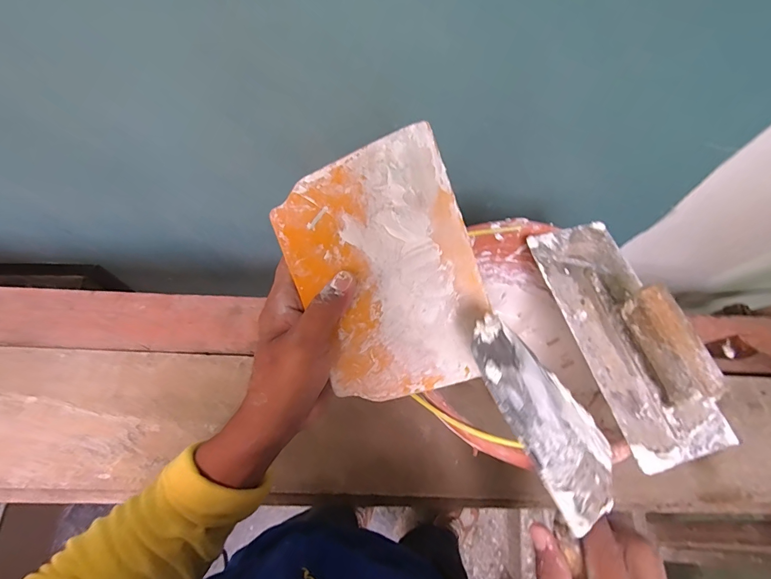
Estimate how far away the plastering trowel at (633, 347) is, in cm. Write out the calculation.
Edges: (582, 225), (699, 458)
Real span ≈ 25.9 cm
Apparent span = √((699 - 582)² + (458 - 225)²) = 261 px
Focal length ≈ 380 px
Depth = focal length · real span / apparent span = 380 · 25.9 / 261 = 37.7 cm
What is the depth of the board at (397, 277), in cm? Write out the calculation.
Edges: (354, 151), (438, 389)
Real span ≈ 20.0 cm
Apparent span = √((438 - 354)² + (389 - 151)²) = 252 px
Depth = focal length · real span / apparent span = 380 · 20.0 / 252 = 30.2 cm
